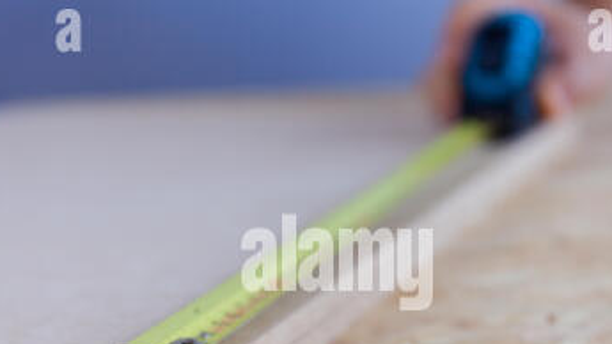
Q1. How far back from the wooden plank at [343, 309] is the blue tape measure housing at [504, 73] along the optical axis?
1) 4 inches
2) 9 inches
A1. 2

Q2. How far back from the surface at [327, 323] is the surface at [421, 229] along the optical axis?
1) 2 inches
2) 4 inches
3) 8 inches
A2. 2

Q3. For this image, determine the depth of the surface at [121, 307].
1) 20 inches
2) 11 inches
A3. 1

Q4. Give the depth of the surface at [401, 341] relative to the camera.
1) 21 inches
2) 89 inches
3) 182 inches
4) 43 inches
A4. 1

